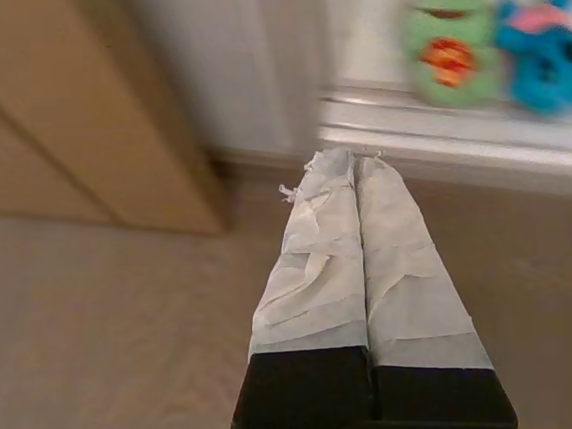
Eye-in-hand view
The surface at column 267, row 62 and the surface at column 450, row 229 sit about 36.2 centimeters from each other.
From the lens, the blue plush at column 548, row 63 is about 65.3 centimeters away.
Along the camera's viewing axis, the frog at column 449, row 47 is 69.8 centimeters out.
